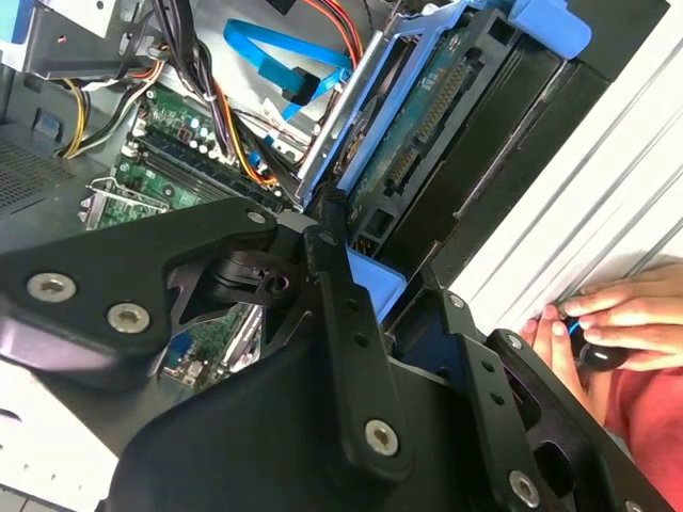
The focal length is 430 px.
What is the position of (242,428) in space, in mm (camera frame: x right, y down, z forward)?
(-14, 26, 62)

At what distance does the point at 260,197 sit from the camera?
14.78 inches

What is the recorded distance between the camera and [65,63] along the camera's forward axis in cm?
24.1

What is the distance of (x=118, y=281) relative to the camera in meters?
0.071

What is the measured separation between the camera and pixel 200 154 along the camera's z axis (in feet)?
1.201

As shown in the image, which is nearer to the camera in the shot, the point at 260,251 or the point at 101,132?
the point at 260,251

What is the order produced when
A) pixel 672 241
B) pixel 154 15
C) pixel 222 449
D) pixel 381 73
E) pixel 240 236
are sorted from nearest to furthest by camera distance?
pixel 222 449 → pixel 240 236 → pixel 381 73 → pixel 154 15 → pixel 672 241

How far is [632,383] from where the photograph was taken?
581mm

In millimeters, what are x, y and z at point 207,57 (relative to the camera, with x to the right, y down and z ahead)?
(-91, -136, 290)

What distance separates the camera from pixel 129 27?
285 mm

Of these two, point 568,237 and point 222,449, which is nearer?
point 222,449

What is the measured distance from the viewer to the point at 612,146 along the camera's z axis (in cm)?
37.2

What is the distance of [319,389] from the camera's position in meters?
0.072

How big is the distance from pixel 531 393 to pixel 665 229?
0.402 meters

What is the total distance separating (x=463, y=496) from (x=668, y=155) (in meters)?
0.429

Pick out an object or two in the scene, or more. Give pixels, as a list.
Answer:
- disk (427, 117)

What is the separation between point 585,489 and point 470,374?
32 mm
